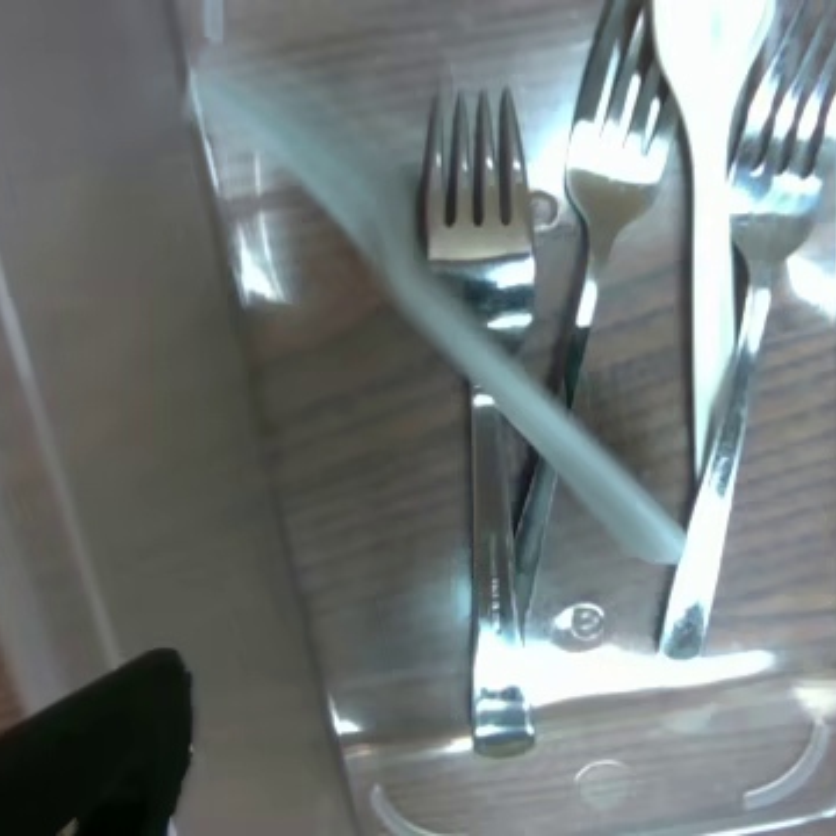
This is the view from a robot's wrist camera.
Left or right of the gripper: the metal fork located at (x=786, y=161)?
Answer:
right
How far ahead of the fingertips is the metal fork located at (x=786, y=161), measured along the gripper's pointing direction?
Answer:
Around 13.3 cm forward.
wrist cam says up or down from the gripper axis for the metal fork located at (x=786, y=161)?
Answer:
Up, in the image.
